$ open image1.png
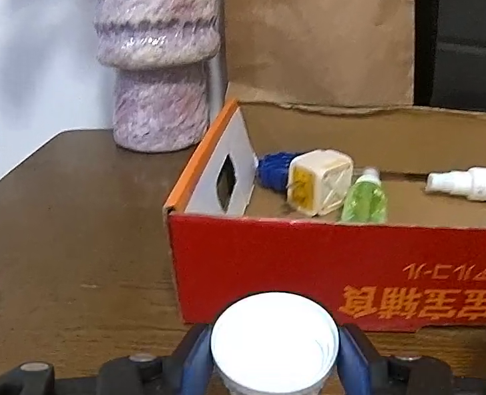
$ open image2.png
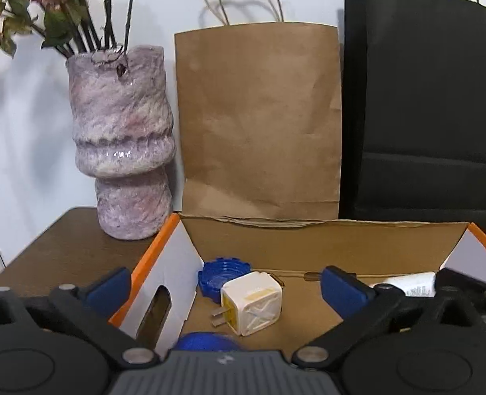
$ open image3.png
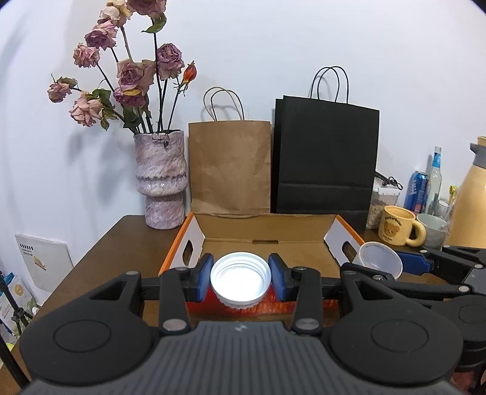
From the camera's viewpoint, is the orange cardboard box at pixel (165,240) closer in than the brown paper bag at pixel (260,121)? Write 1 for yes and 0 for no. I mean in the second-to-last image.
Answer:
1
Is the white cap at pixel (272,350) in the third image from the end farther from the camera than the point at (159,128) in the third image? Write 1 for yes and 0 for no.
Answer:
0
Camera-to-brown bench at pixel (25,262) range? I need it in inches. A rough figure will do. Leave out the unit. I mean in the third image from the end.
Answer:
13
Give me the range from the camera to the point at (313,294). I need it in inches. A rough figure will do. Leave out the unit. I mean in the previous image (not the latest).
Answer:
11
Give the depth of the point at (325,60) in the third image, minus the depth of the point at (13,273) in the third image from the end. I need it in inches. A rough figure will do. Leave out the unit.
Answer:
7
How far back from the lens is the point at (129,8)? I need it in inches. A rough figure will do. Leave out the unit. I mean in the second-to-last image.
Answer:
13
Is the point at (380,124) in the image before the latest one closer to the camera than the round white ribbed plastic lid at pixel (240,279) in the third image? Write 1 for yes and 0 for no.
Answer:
0
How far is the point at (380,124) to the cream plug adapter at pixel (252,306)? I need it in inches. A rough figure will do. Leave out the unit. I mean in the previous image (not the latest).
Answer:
9
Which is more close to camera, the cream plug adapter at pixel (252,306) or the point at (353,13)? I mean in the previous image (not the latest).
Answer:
cream plug adapter at pixel (252,306)
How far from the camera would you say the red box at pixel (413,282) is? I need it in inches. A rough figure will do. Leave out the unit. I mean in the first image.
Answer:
9
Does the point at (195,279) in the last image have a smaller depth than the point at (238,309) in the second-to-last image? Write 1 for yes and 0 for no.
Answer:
1
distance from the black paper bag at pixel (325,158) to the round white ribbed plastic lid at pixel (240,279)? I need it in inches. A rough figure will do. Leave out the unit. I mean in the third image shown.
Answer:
17
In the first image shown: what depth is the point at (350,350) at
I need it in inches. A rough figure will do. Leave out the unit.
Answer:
5
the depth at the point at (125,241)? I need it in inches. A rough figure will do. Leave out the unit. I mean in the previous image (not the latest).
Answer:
15
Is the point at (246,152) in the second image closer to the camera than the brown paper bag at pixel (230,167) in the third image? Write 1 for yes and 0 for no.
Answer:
1
